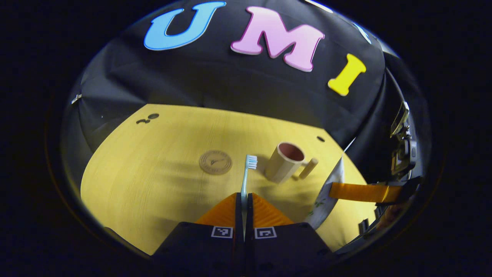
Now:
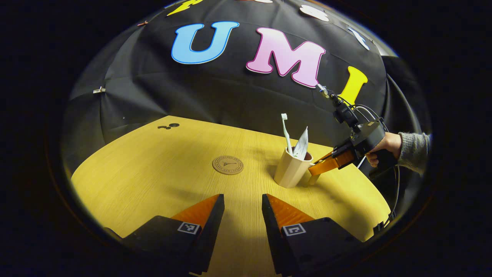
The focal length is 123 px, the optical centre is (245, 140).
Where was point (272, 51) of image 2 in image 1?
[263, 31]
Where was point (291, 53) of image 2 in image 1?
[285, 34]
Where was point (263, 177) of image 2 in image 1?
[253, 174]
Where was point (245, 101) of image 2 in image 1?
[230, 83]
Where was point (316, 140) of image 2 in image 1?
[305, 121]
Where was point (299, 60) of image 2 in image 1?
[293, 42]
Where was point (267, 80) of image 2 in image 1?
[255, 62]
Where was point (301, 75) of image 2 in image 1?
[295, 58]
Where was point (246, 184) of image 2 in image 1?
[236, 182]
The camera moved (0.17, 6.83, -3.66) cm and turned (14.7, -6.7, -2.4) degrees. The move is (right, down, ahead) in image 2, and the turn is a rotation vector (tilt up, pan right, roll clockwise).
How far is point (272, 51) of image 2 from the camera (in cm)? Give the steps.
Match in image 1: (263, 31)
Lens distortion: too large to triangulate
Estimated depth ≈ 40.0 cm
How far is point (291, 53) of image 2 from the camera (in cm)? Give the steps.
Match in image 1: (285, 34)
Lens distortion: too large to triangulate
Estimated depth ≈ 39.6 cm
